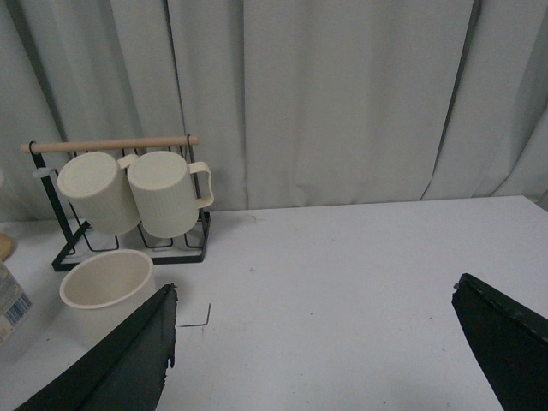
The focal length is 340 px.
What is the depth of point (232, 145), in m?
0.570
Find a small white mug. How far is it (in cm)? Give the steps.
Position in the image: (158, 175)
Edges: (161, 150), (187, 231)
Span in the image = √((187 − 161)² + (231 − 150)²) = 85 px
Real span ≈ 11.7 cm
Distance from the camera = focal length × real span / span in the image = 340 × 11.7 / 85 = 46.8 cm
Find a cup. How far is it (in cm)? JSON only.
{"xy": [107, 286], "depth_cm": 41.5}
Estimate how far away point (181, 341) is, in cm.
40.3
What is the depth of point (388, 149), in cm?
58.9
